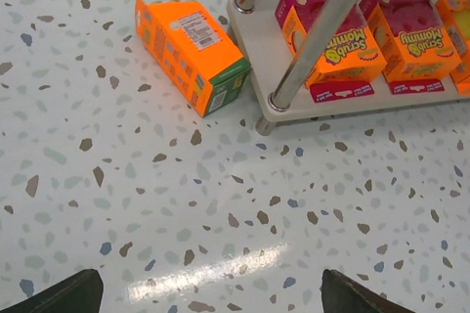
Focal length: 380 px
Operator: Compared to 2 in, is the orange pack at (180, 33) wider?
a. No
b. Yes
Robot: b
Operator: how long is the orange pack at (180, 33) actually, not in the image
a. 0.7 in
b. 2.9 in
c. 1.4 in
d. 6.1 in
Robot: d
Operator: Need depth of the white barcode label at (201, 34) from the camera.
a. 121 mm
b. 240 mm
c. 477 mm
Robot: c
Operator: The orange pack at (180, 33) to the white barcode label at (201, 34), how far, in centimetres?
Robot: 2.7 cm.
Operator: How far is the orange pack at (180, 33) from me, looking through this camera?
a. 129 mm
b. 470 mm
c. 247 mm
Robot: b
